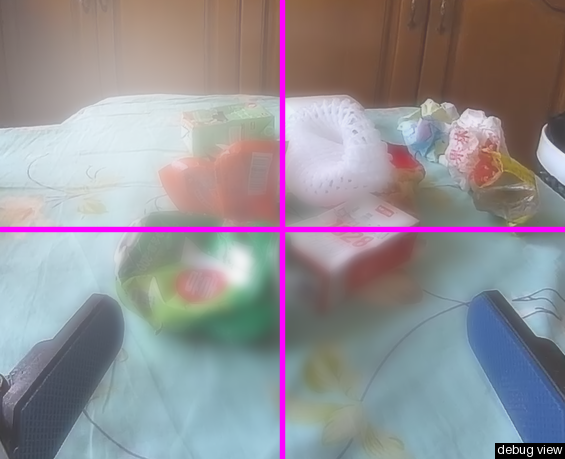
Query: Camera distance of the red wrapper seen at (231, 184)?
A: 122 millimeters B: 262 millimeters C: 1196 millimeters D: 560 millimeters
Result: B: 262 millimeters
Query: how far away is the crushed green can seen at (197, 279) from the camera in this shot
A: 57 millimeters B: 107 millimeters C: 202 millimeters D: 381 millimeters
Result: C: 202 millimeters
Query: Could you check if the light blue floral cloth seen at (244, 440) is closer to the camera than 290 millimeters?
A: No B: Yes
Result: B: Yes
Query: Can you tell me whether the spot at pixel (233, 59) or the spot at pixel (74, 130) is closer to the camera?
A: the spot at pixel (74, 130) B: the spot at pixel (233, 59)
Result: A: the spot at pixel (74, 130)
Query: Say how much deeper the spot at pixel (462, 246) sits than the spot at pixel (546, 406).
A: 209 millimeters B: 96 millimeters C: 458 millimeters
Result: A: 209 millimeters
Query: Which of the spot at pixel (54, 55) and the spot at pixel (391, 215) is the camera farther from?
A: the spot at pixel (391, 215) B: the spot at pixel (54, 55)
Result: B: the spot at pixel (54, 55)
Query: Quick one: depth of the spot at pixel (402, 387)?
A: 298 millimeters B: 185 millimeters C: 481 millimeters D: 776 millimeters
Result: B: 185 millimeters
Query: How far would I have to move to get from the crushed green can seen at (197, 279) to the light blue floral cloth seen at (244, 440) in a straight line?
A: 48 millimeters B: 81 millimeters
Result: B: 81 millimeters
